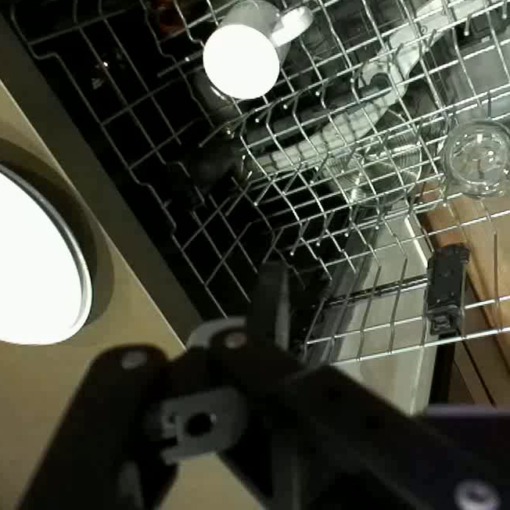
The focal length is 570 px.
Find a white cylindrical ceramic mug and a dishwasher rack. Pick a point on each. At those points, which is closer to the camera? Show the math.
White cylindrical ceramic mug: at (249, 41), depth ≈ 59.5 cm
Dishwasher rack: at (117, 18), depth ≈ 70.9 cm
Compare the depths: 59.5 < 70.9
Closer to the camera: white cylindrical ceramic mug
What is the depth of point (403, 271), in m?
0.797
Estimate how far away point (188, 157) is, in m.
0.720
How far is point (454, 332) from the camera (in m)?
0.678
